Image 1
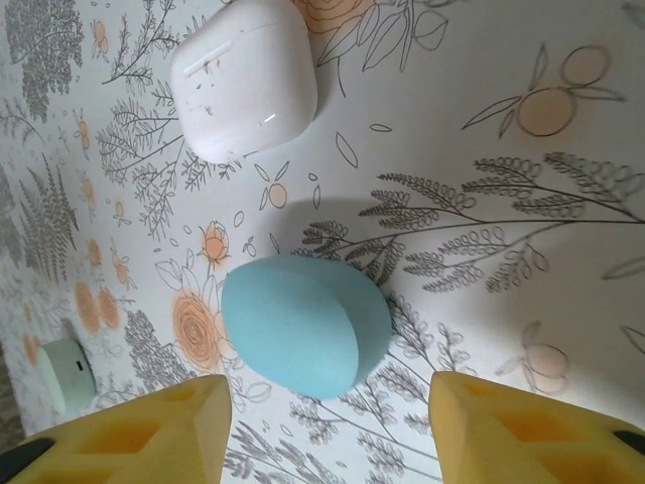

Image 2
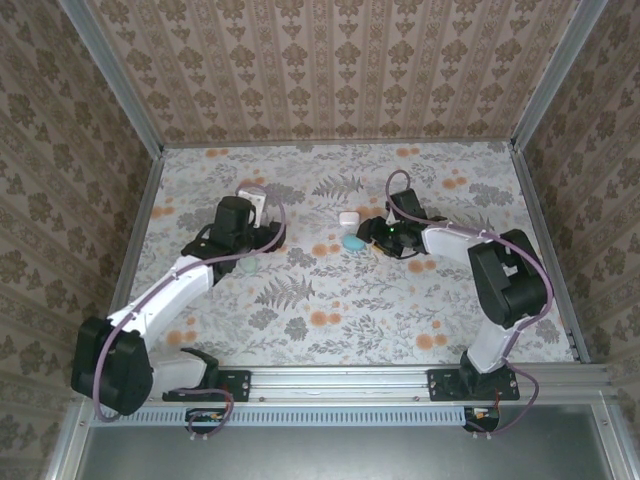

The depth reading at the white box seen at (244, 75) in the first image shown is 5 inches.
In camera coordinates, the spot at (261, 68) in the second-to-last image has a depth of 4 inches.
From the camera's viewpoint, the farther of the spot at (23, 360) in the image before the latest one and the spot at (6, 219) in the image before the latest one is the spot at (23, 360) in the image before the latest one.
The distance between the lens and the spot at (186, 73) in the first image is 5 inches.
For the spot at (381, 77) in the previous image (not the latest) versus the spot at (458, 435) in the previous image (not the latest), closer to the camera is the spot at (458, 435) in the previous image (not the latest).
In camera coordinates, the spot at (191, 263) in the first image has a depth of 8 inches.
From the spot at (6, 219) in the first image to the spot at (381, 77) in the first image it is 17 inches.
